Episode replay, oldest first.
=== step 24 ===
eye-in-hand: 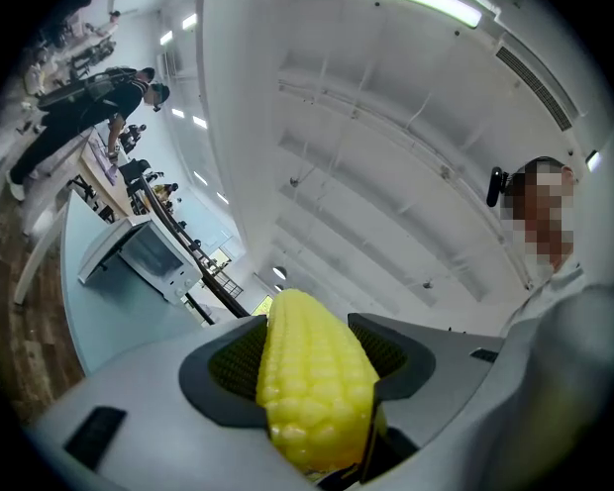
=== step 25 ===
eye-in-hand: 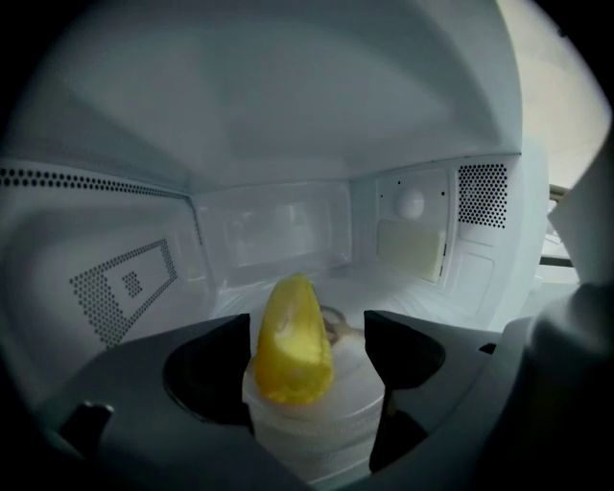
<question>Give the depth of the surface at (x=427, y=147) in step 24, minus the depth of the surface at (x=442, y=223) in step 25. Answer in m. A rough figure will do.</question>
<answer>1.2</answer>
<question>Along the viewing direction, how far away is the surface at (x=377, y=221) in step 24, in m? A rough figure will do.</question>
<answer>3.0</answer>
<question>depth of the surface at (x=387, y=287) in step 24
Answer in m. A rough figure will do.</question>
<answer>4.0</answer>
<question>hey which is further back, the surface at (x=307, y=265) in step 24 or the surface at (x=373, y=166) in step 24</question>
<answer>surface at (x=307, y=265) in step 24</answer>
